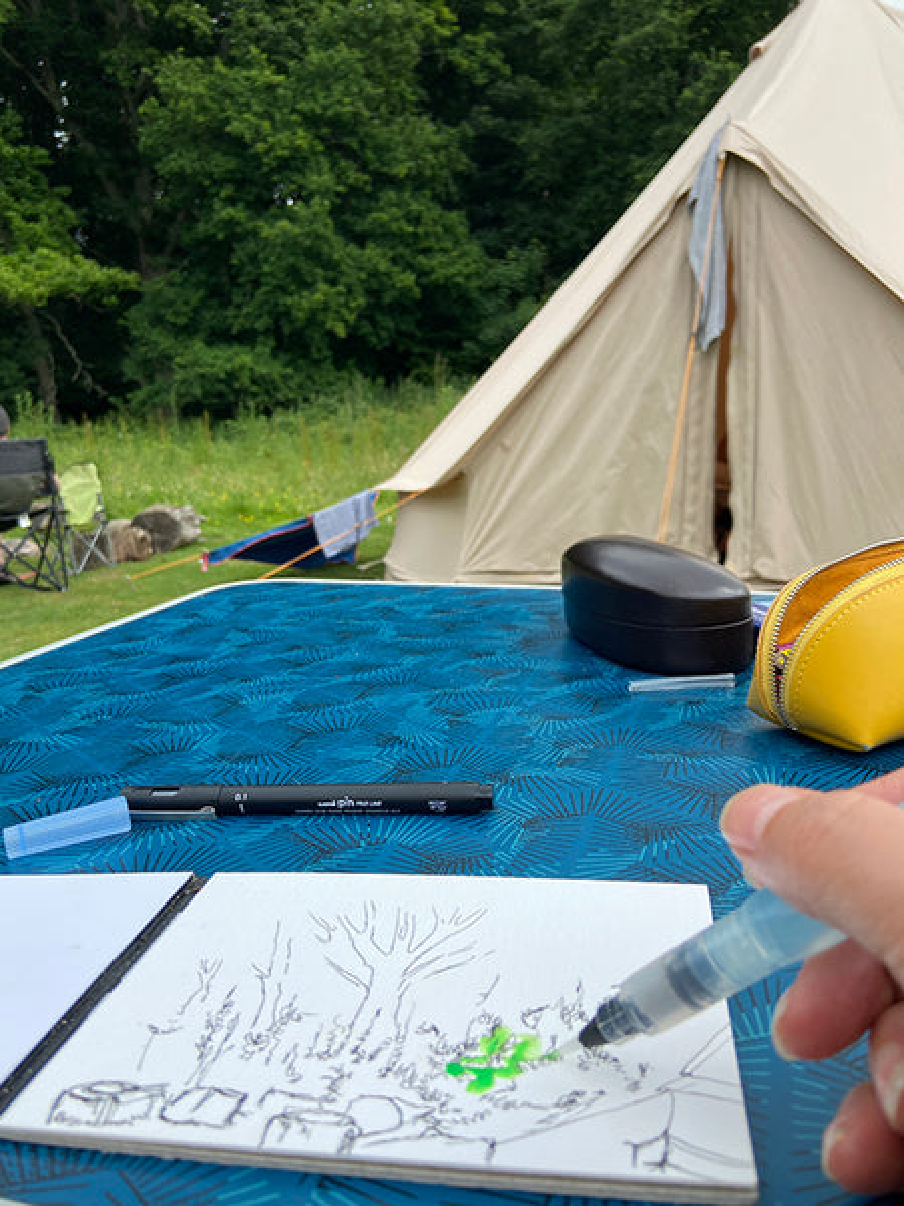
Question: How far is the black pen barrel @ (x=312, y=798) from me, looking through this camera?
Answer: Close to 396 millimetres.

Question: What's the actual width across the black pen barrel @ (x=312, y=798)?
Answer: My estimate is 9 millimetres.

